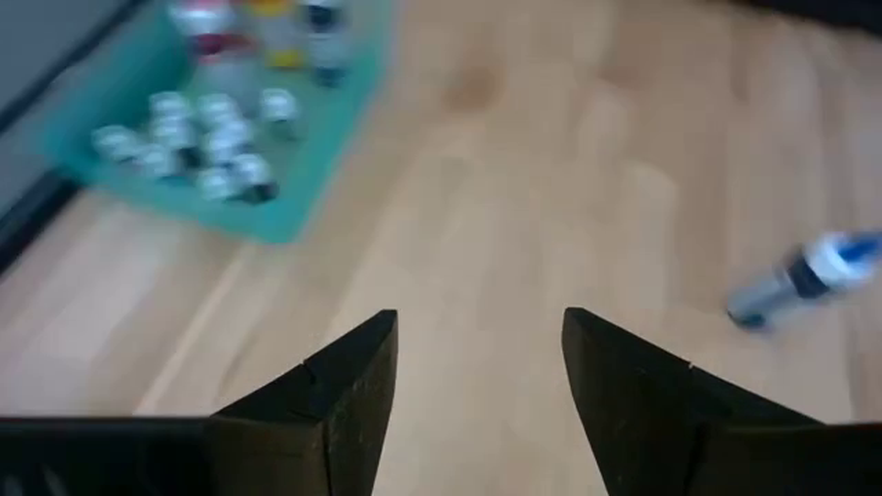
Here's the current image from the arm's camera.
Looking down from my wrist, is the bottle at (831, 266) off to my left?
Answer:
No.
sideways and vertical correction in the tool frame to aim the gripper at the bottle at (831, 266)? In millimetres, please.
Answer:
225 millimetres to the right, then 45 millimetres down.
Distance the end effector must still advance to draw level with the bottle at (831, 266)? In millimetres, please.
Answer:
Roughly 154 millimetres.
